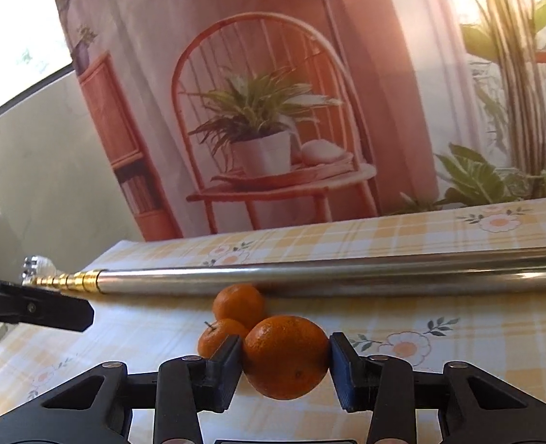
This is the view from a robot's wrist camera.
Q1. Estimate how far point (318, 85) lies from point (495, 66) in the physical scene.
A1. Estimated: 30.7 centimetres.

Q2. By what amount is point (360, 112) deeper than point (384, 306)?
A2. Around 37.9 centimetres deeper.

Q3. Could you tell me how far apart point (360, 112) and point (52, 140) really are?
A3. About 109.9 centimetres.

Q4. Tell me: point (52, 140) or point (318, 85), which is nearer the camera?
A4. Closer: point (318, 85)

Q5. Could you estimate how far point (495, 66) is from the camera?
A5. That's 44.9 centimetres.

